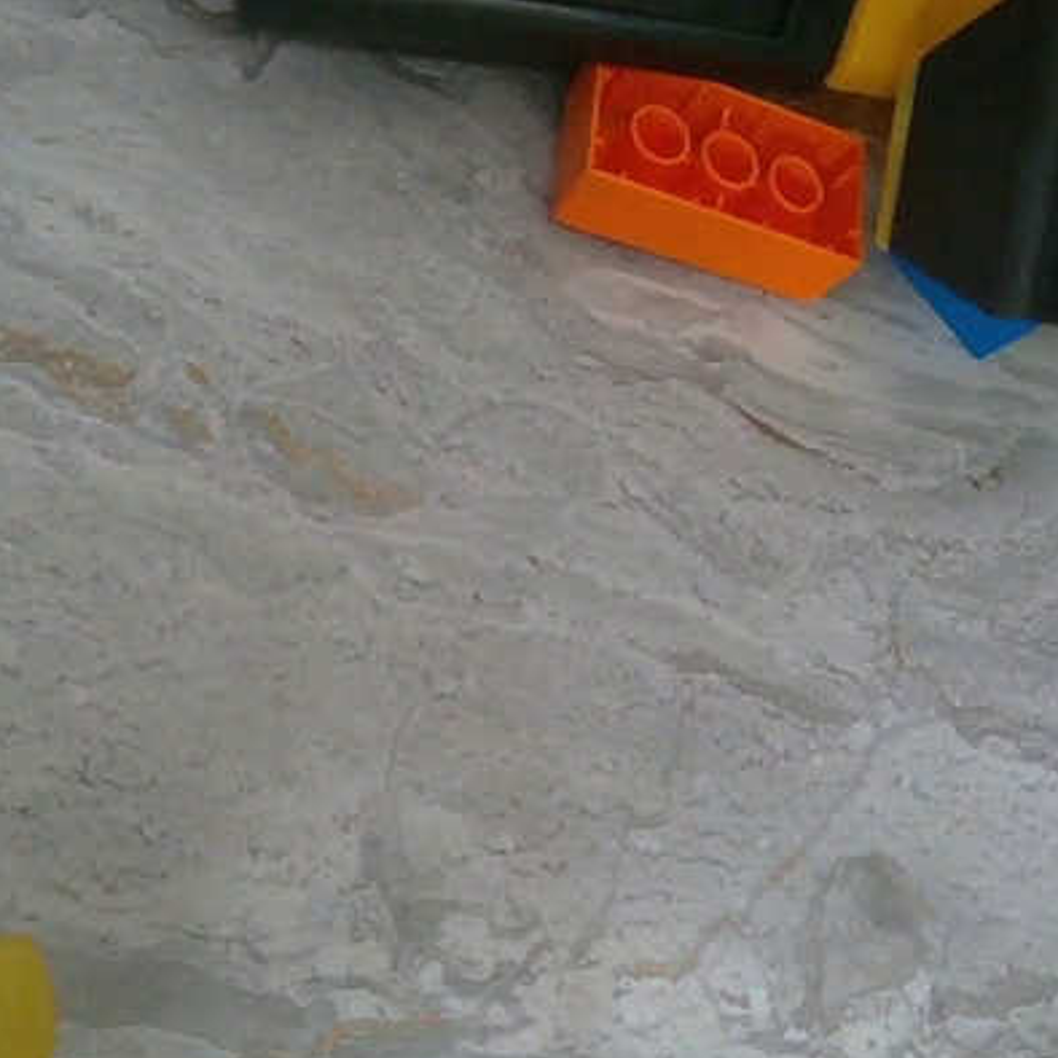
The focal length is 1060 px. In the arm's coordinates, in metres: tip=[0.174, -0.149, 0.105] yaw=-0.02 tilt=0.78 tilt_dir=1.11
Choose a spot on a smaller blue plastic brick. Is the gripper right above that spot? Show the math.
Smaller blue plastic brick: pixel (981, 342)
Where the gripper would land: (358, 929)
Error right in the image ≈ 0.143 m
Error up in the image ≈ 0.134 m
Image right, in the arm's axes = (cos(yaw), sin(yaw)) = (cos(-0.02), sin(-0.02)) = (1.000, -0.020)
Image up, in the arm's axes = (-sin(yaw), cos(yaw)) = (0.020, 1.000)
Move = error right × image right + error up × image up = 0.143 × (1.000, -0.020) + 0.134 × (0.020, 1.000) = (0.146, 0.131) m
New position = tip + move = (0.174, -0.149) + (0.146, 0.131) = (0.320, -0.018) m
Length of the move = √(0.146² + 0.131²) = 0.196 m
Lined up (within 0.02 m)? 0.196 ≥ 0.02, so no
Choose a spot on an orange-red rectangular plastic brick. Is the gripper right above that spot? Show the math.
Orange-red rectangular plastic brick: pixel (704, 175)
Where the gripper would land: (358, 929)
Error right in the image ≈ 0.057 m
Error up in the image ≈ 0.145 m
Image right, in the arm's axes = (cos(yaw), sin(yaw)) = (cos(-0.02), sin(-0.02)) = (1.000, -0.020)
Image up, in the arm's axes = (-sin(yaw), cos(yaw)) = (0.020, 1.000)
Move = error right × image right + error up × image up = 0.057 × (1.000, -0.020) + 0.145 × (0.020, 1.000) = (0.060, 0.144) m
New position = tip + move = (0.174, -0.149) + (0.060, 0.144) = (0.234, -0.005) m
Length of the move = √(0.060² + 0.144²) = 0.156 m
Lined up (within 0.02 m)? 0.156 ≥ 0.02, so no
